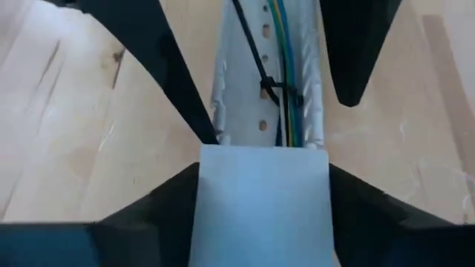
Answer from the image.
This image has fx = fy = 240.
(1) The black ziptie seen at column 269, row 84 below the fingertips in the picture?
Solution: no
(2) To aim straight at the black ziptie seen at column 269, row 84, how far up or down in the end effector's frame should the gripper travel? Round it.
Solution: 3 centimetres up
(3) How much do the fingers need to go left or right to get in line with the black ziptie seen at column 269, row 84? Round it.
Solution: 1 centimetre to the right
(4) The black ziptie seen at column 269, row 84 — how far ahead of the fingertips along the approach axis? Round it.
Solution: 6 centimetres
